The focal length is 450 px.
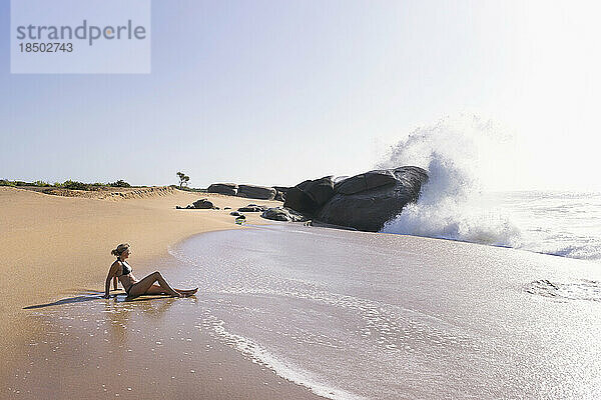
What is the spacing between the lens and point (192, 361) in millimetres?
3791

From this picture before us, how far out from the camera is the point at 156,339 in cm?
430

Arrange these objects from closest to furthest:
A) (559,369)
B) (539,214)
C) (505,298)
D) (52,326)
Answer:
(559,369) → (52,326) → (505,298) → (539,214)

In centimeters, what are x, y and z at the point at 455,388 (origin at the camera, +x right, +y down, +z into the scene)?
(118, 145, 343)

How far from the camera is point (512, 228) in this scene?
46.4 ft

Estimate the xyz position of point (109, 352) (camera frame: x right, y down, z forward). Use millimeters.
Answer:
(-1668, 1335, 3916)

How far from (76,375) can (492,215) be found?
48.5 ft

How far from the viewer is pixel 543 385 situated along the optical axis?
11.5 ft

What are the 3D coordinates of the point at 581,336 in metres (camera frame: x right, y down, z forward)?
(2.94, 1.43, 4.69)

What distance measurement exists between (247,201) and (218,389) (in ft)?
117

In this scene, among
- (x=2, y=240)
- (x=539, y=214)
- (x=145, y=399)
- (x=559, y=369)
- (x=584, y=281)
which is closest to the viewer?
(x=145, y=399)

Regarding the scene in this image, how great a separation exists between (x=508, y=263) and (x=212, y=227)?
9.49 metres

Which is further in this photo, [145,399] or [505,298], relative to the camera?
[505,298]

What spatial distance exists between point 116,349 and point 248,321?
147cm

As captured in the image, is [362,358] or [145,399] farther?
[362,358]

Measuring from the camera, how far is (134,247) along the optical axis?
399 inches

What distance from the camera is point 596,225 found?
15.3 metres

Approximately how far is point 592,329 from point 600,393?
1.84 metres

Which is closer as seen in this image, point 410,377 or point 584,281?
point 410,377

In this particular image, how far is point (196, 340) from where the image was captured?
432cm

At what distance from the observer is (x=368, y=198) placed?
1958 centimetres

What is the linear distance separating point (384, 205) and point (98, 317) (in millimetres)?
15183

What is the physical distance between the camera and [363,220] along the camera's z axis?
18906 millimetres
